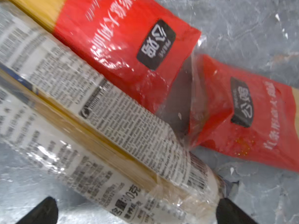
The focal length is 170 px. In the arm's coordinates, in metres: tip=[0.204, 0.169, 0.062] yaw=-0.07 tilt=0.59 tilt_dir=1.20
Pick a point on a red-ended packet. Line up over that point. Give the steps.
Red-ended packet: pixel (116, 27)
Going straight down, the gripper lands at: (129, 189)
Offset right in the image ≈ -0.009 m
Offset up in the image ≈ 0.114 m
Image right, in the arm's axes = (cos(yaw), sin(yaw)) = (cos(-0.07), sin(-0.07)) = (0.998, -0.070)
Image up, in the arm's axes = (-sin(yaw), cos(yaw)) = (0.070, 0.998)
Move = offset right · image right + offset up · image up = -0.009 · (0.998, -0.070) + 0.114 · (0.070, 0.998) = (-0.001, 0.114) m
New position = tip + move = (0.204, 0.169) + (-0.001, 0.114) = (0.203, 0.283) m
Length of the move = √((-0.001)² + 0.114²) = 0.114 m
Lined up before moving (within 0.02 m)? 0.114 ≥ 0.02, so no
